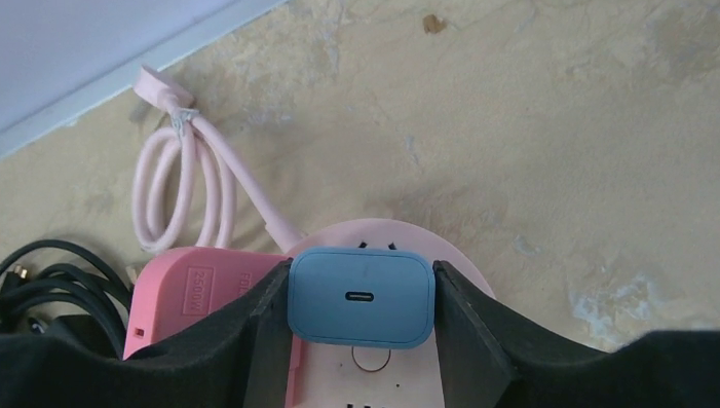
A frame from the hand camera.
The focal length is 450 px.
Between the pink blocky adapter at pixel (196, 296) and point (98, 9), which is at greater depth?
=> point (98, 9)
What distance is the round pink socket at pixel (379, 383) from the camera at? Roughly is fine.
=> approx. 16 centimetres
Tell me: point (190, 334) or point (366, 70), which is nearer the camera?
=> point (190, 334)
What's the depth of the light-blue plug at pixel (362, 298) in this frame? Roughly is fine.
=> approx. 12 centimetres
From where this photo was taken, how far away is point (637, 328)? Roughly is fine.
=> approx. 22 centimetres
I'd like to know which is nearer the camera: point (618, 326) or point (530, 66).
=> point (618, 326)
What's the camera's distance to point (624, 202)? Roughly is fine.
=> approx. 23 centimetres
